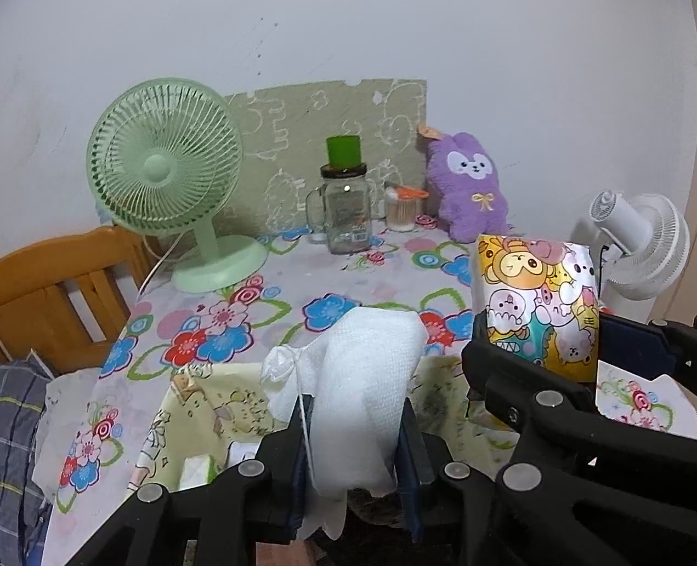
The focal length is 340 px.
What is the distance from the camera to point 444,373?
205mm

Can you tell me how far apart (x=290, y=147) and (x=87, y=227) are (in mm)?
457

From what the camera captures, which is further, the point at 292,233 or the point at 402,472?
the point at 292,233

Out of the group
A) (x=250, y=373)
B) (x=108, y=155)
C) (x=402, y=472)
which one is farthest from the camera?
(x=108, y=155)

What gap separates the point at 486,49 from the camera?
1.693ft

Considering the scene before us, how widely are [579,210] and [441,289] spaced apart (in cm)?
61.3

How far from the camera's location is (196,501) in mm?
61

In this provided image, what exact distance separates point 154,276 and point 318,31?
537 mm

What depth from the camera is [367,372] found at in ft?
0.32

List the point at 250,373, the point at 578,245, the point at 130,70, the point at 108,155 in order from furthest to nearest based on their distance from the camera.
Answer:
the point at 130,70
the point at 108,155
the point at 250,373
the point at 578,245

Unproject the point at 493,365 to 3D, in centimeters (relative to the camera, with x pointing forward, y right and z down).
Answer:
(9.8, 4.6, 2.5)

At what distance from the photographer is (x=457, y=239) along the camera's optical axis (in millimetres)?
561

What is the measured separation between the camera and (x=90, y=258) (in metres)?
0.56

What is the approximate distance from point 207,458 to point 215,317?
28.2 centimetres

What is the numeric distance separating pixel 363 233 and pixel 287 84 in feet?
1.00

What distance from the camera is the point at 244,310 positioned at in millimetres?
438

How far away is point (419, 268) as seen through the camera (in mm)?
496

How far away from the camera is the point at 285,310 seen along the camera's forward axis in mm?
431

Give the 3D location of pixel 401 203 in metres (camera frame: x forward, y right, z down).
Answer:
(0.582, 0.093, -0.142)

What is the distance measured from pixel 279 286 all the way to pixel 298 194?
22.9 centimetres

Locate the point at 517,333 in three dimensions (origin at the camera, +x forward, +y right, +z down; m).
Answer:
(0.104, 0.058, 0.016)

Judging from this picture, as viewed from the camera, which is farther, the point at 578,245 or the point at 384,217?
the point at 384,217
